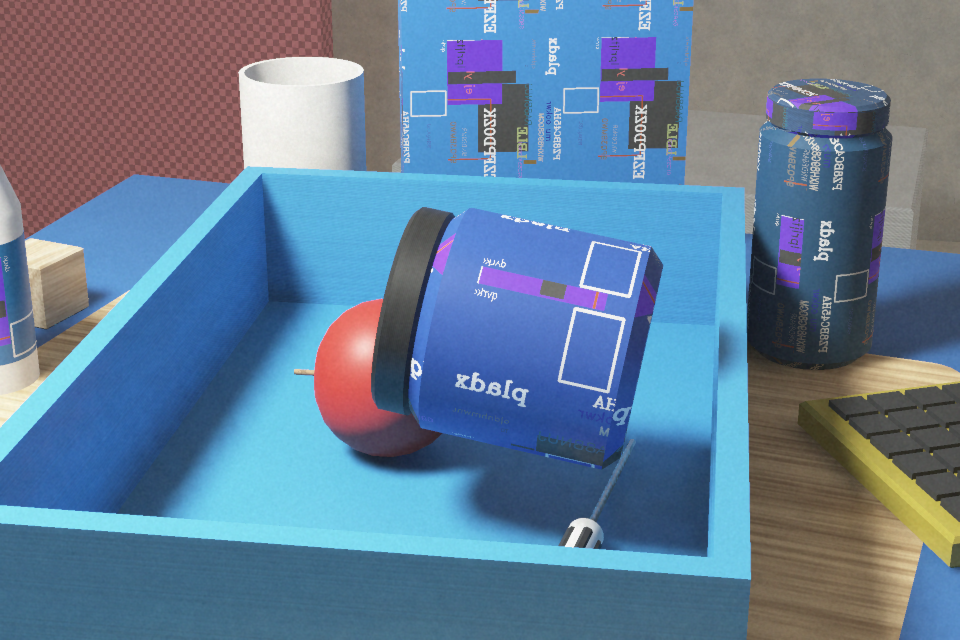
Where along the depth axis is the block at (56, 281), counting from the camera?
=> 84.6 centimeters
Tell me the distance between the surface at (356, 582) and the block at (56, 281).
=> 40.6 centimeters
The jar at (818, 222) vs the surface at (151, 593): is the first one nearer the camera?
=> Nope
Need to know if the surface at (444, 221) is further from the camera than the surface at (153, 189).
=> Nope
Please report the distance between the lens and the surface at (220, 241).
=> 78.1 centimeters
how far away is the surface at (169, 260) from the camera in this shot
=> 72.6 centimeters
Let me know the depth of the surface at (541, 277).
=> 59.1 centimeters
